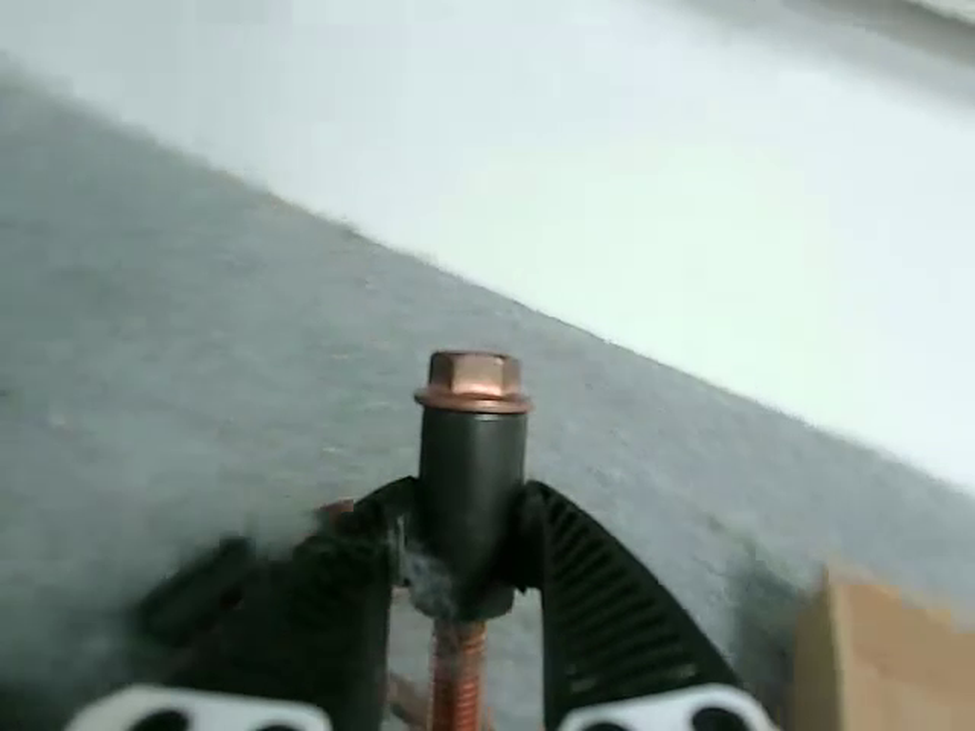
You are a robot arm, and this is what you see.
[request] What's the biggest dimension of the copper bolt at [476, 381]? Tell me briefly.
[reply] I'd say 0.016 meters.
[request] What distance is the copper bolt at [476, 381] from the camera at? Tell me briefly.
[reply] Around 0.119 meters.
